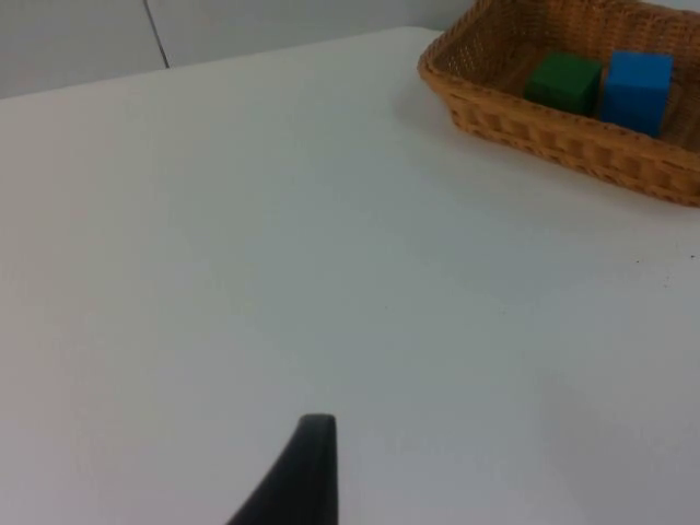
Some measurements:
Prompt: Who's closer to the camera, pixel (x=473, y=451) or pixel (x=497, y=62)?
Response: Pixel (x=473, y=451).

Prompt: Find the distance between pixel (x=638, y=56) and the camera.
Response: 570 millimeters.

Prompt: I want to know how far pixel (x=497, y=376) is from the camera.
Response: 453 millimeters.

Prompt: Can you tell how much farther the camera is from pixel (x=212, y=140) than from pixel (x=372, y=313)?
Response: 151 millimeters.

Prompt: If I drew a straight line from pixel (x=372, y=313) to pixel (x=497, y=62), how long would it be?
Response: 319 millimeters.

Prompt: What's the distance from my viewpoint to pixel (x=264, y=374)?
Response: 469 millimeters.

